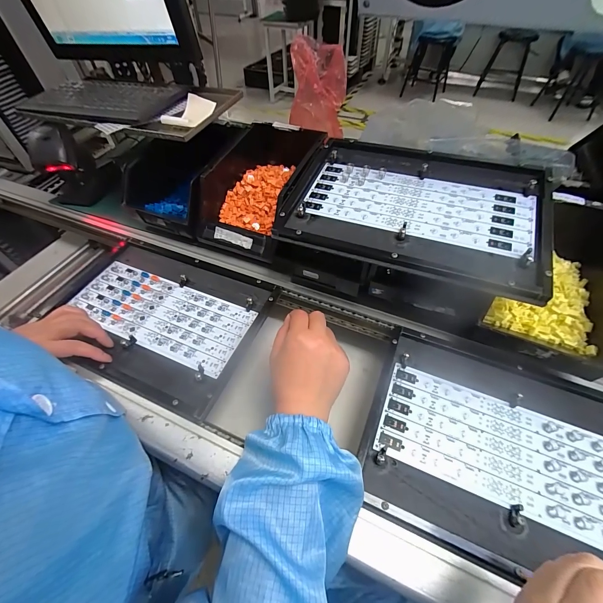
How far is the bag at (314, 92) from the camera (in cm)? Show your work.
Endpoints: (314, 39), (312, 130)
Actual span ≈ 18.4 cm
Span in pixels = √((314 - 312)² + (130 - 39)²) = 91 px
Focal length ≈ 300 px
Distance from the camera = focal length · actual span / span in pixels = 300 · 18.4 / 91 = 60.7 cm
